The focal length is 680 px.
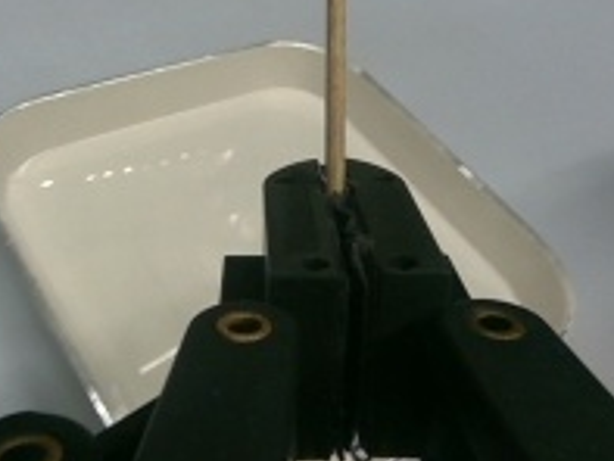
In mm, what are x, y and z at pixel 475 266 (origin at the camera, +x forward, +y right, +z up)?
(238, 57, -12)

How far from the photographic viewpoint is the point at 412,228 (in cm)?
8.8

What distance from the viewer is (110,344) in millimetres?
183

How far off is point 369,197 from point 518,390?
0.039m

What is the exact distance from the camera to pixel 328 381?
7.8cm

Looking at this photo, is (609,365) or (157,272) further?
(609,365)

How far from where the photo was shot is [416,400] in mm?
81

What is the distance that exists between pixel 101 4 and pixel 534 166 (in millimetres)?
196

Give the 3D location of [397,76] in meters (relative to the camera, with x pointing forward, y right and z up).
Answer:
(0.302, 0.040, 0.069)

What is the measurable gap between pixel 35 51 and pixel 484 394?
0.785ft

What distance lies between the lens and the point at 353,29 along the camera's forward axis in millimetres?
318

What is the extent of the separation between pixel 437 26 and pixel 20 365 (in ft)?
0.845

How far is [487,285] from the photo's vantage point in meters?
0.234

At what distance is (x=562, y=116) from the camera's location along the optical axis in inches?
12.43

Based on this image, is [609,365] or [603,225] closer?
[609,365]

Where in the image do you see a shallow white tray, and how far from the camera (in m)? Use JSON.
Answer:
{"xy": [119, 197], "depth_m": 0.216}

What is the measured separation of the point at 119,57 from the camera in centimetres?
26.2

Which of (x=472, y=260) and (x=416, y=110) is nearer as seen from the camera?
(x=472, y=260)
